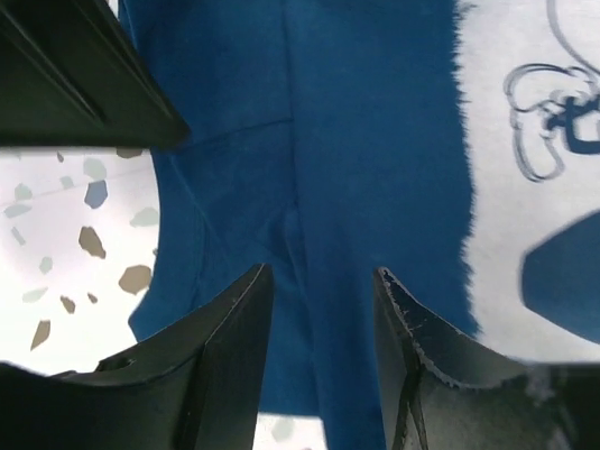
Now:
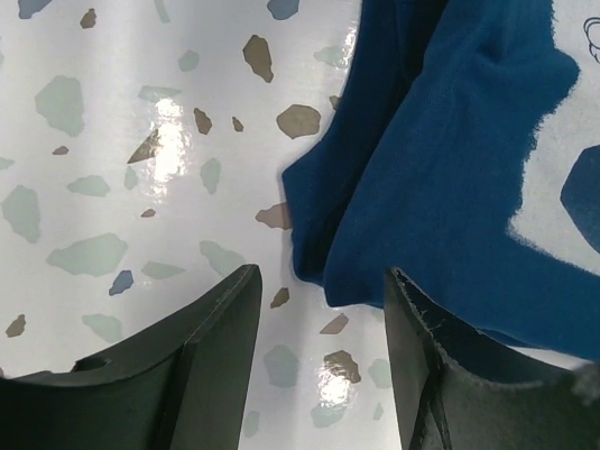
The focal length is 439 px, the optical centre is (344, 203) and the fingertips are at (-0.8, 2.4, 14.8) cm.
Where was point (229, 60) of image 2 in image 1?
[71, 252]
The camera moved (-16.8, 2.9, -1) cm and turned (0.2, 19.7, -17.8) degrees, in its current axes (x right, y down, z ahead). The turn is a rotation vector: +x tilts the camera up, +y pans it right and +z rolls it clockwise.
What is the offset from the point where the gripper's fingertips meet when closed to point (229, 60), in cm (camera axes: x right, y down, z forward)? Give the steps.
Match in image 1: (71, 252)
Lens distortion: small
Without the rotation = (71, 252) rotated by (-0.2, -19.7, 17.8) degrees = (-211, 125)
Shift in x = -211 - 229 = -440 px
Pixels from centre = -211 - 344 = -555 px
Depth = (focal length * move right - pixels from centre * move ahead) / shift = (439 * (-16.8) - (-555) * (-1)) / (-440) = (-7375.2 - 555) / (-440) = -7930.2 / (-440) = 18.0 cm
Right of the camera = (x - centre x) * depth / focal length = (229 - 344) * 18.0 / 439 = -4.7 cm
Down from the camera = (y - centre y) * depth / focal length = (60 - 203) * 18.0 / 439 = -5.9 cm
Offset = (right, down, depth) - fingertips = (-4.7, -5.9, 18.0) - (-0.8, 2.4, 14.8) = (-3.9, -8.3, 3.2) cm
If I closed now, would that point be between the fingertips? no
